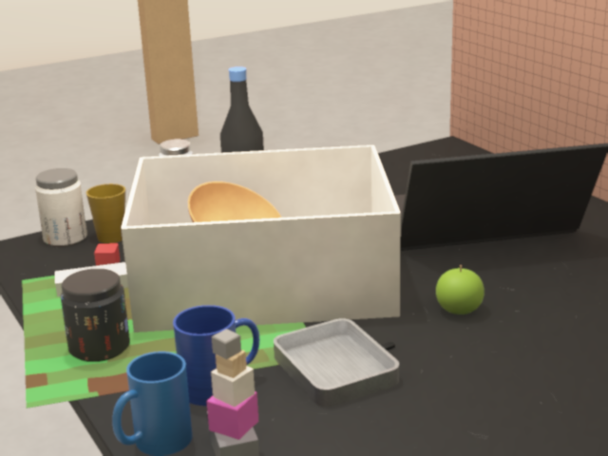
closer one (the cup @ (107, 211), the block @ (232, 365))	The block.
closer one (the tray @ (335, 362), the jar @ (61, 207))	The tray.
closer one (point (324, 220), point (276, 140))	Point (324, 220).
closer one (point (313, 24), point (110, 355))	Point (110, 355).
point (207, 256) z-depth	4.7 ft.
